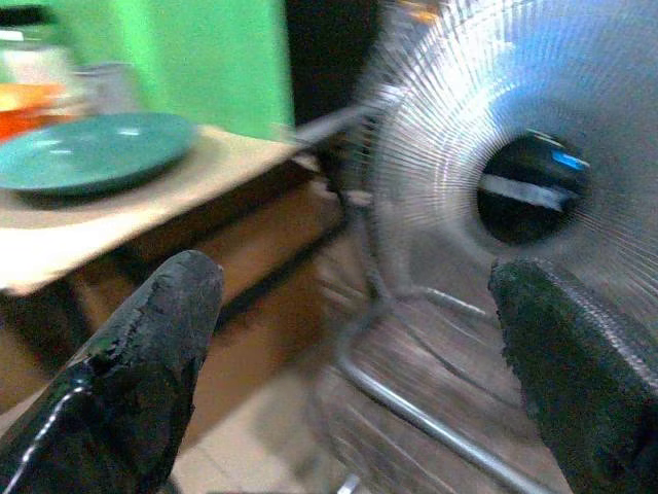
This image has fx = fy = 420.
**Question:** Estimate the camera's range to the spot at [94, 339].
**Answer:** about 6.5cm

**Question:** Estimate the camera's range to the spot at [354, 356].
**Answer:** about 60.7cm

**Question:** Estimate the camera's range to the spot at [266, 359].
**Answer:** about 101.1cm

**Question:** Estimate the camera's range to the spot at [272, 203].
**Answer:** about 81.8cm

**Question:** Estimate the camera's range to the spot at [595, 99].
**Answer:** about 31.4cm

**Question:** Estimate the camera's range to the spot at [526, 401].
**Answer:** about 8.8cm

